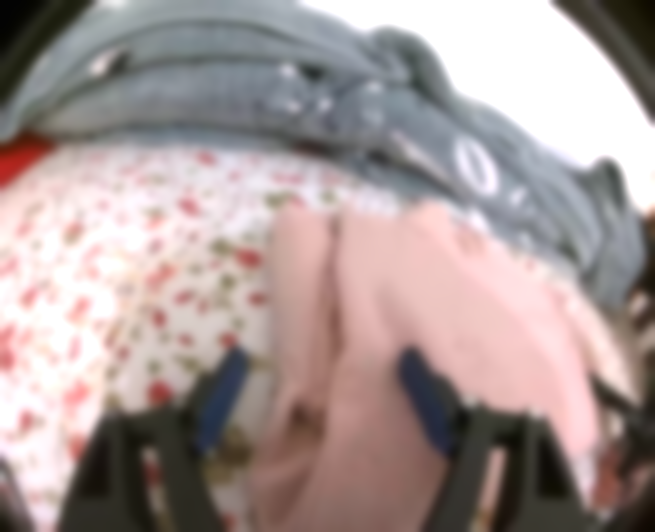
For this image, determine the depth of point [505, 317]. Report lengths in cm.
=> Roughly 16.1 centimetres
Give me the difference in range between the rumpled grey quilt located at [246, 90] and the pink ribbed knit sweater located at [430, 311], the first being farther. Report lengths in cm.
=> Roughly 7.0 centimetres
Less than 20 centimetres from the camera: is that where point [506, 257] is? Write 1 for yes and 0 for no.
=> 0
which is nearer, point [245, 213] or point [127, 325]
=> Point [127, 325]
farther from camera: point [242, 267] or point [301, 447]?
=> Point [242, 267]
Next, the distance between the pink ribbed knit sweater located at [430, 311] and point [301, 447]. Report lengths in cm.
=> Roughly 10.4 centimetres
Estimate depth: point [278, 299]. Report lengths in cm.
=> Roughly 13.6 centimetres
